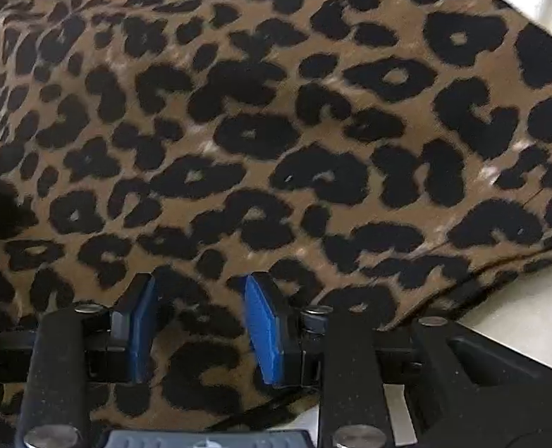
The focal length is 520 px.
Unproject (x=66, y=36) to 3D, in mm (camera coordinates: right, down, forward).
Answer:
(-104, -93, 232)

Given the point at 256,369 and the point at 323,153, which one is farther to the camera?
the point at 323,153

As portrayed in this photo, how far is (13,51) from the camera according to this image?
253 millimetres

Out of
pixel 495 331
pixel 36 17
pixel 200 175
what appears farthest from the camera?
pixel 36 17

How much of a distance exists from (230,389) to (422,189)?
0.09 meters

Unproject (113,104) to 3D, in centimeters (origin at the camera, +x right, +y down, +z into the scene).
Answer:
(-7.1, -5.2, 21.5)

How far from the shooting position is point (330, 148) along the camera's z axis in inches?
7.29

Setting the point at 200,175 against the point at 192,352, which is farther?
the point at 200,175

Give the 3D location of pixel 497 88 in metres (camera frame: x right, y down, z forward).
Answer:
(0.078, -0.044, 0.164)

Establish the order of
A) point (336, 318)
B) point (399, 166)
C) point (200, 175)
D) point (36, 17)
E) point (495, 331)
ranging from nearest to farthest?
point (336, 318) < point (495, 331) < point (399, 166) < point (200, 175) < point (36, 17)

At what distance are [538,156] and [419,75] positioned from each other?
51 mm

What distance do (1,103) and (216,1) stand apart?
0.13m

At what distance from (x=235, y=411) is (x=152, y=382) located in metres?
0.03

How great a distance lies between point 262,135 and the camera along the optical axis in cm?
19.5

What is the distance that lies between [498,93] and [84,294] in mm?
164

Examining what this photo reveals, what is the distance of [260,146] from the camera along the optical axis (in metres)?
0.19

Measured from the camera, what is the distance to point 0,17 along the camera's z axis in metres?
0.28

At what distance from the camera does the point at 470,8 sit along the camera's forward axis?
0.17 metres

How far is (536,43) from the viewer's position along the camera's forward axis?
15.8cm

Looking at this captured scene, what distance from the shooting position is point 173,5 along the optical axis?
0.22 meters

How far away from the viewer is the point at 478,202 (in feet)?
0.52

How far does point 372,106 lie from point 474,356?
11.2 centimetres

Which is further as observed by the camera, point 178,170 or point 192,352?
point 178,170
